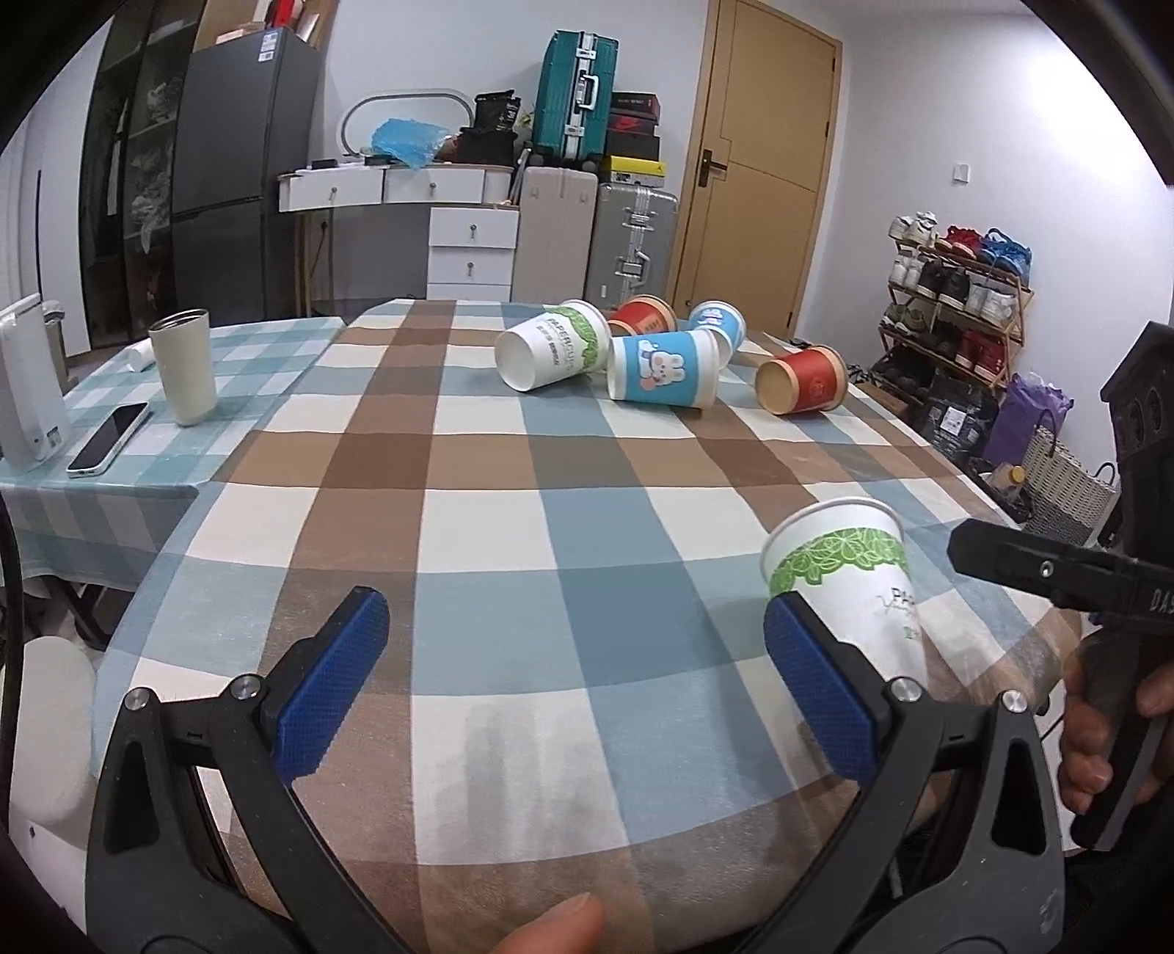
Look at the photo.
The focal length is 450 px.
Q1. To tow the beige tumbler closer to the centre of the photo, which side of it should the rope be tied to, right or left?
(A) left
(B) right
A1. (B) right

Q2. To set a block down between the beige tumbler and the white cup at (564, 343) in the image, which side of the beige tumbler should it go on, left or right?
(A) right
(B) left
A2. (A) right

